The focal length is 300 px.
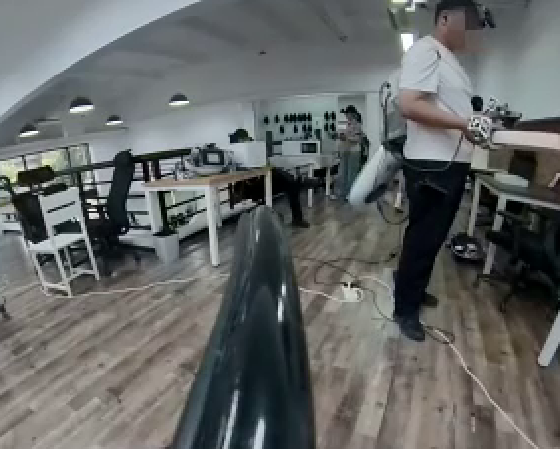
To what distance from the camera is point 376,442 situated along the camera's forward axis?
962 mm

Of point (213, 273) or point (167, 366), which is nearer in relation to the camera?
point (167, 366)

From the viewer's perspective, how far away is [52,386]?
1099mm

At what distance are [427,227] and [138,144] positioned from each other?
18.549 ft

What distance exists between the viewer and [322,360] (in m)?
1.436

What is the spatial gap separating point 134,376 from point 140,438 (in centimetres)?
40.1

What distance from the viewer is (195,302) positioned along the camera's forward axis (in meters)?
1.993

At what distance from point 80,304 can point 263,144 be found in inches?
92.36

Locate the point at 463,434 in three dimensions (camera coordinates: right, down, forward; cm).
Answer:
(81.0, 79.4, 98.4)

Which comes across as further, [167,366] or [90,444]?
[167,366]

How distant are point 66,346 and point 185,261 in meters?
1.456

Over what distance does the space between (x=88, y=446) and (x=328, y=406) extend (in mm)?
1048

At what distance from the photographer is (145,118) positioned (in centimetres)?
564.9

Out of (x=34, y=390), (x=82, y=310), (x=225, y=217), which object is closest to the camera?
(x=34, y=390)

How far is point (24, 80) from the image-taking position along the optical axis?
10.892 ft

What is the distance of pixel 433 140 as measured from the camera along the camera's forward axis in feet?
4.846

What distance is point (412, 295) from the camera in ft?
5.595

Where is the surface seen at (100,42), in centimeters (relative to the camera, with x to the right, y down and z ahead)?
(-170.7, -198.8, 265.8)

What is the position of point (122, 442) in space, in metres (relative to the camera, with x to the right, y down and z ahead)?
(-0.608, 0.847, 0.862)

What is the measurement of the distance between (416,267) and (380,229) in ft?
7.313

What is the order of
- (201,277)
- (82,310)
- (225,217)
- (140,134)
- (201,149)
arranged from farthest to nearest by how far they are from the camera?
(140,134) → (225,217) → (201,149) → (201,277) → (82,310)

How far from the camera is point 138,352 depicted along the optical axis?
1430mm
